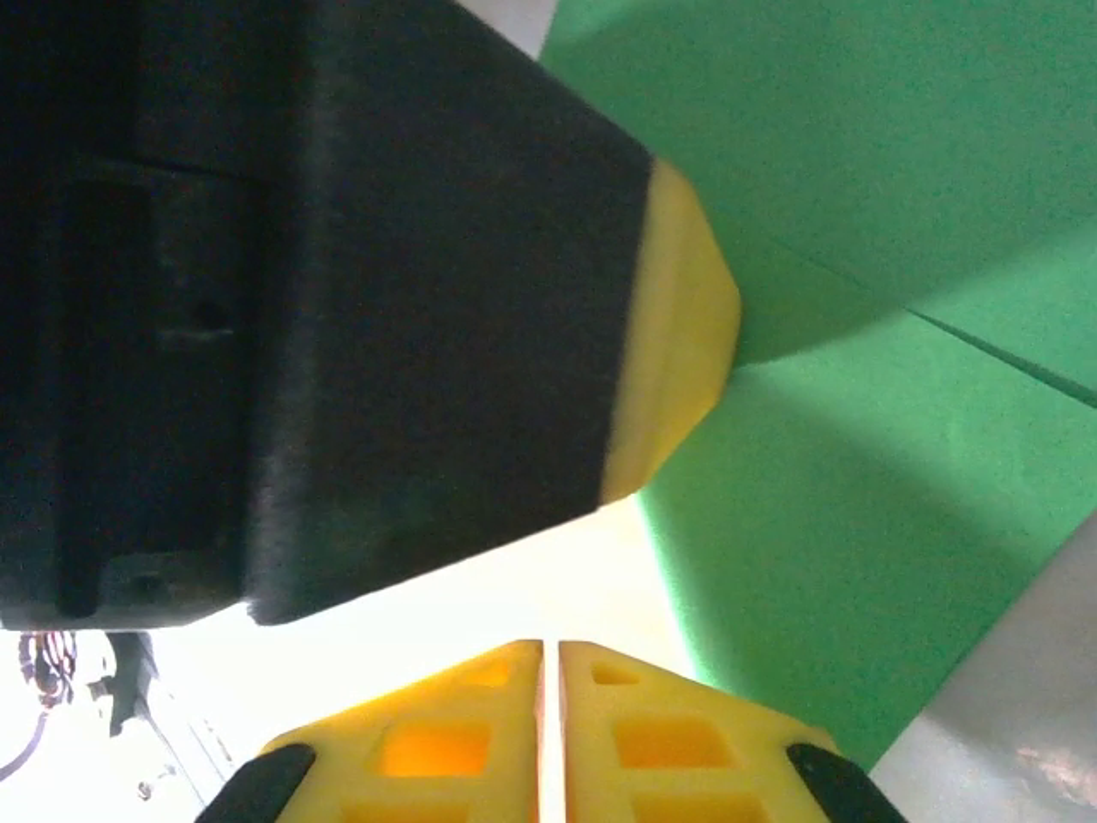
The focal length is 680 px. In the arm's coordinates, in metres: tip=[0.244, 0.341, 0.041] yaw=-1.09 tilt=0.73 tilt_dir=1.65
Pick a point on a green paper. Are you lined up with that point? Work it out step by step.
Green paper: at (909, 144)
Spot straight below the gripper: (663, 597)
Gap right in the image: about 0.033 m
Gap up in the image: about 0.070 m
Image right, in the arm's axes = (cos(yaw), sin(yaw)) = (cos(-1.09), sin(-1.09)) = (0.462, -0.887)
Image up, in the arm's axes = (-sin(yaw), cos(yaw)) = (0.887, 0.462)
Move = gap right * image right + gap up * image up = 0.033 * (0.462, -0.887) + 0.070 * (0.887, 0.462) = (0.077, 0.003) m
New position = tip + move = (0.244, 0.341) + (0.077, 0.003) = (0.321, 0.344) m
Distance to move = sqrt(0.077^2 + 0.003^2) = 0.077 m
Lined up (within 0.02 m)? 0.077 >= 0.02, so no
